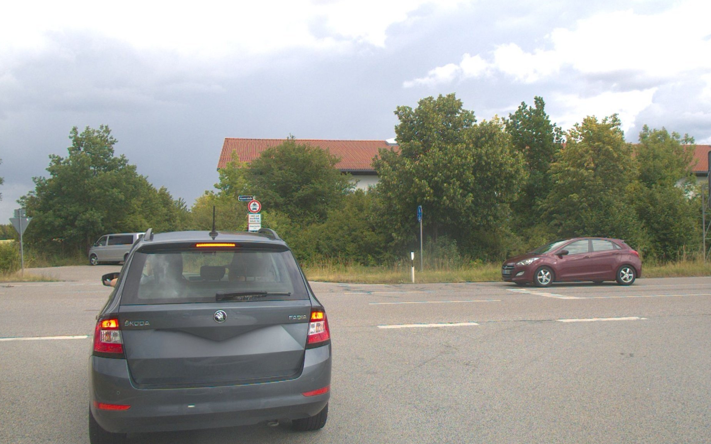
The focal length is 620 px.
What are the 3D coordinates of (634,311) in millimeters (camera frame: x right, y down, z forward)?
(4981, 1529, 11112)

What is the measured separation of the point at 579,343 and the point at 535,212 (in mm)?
29915

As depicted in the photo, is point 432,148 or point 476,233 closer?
point 432,148

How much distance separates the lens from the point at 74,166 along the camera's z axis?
41340 mm

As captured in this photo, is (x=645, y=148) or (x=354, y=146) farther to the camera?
(x=354, y=146)

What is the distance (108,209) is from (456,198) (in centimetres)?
2766

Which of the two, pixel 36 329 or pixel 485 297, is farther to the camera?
pixel 485 297

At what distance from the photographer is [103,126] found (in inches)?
1778

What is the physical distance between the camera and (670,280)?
65.7ft

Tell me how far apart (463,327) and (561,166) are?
2497cm

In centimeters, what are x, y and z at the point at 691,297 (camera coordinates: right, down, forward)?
(743, 160, 1378)

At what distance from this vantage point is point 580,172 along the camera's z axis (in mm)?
31579

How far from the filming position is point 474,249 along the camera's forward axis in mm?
33855

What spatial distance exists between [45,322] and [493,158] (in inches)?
876

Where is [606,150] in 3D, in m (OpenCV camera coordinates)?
(12.98, -3.52, 32.15)

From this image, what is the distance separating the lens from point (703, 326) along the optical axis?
9.35 meters

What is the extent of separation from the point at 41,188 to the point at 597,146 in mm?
35191

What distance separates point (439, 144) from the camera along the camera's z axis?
30932 millimetres

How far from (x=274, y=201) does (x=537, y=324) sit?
88.0 feet

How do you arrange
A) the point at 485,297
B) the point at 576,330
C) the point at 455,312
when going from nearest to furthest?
the point at 576,330 < the point at 455,312 < the point at 485,297

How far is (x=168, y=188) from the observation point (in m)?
75.0

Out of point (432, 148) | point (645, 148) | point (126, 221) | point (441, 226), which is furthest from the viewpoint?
point (126, 221)

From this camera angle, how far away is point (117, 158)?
145 ft
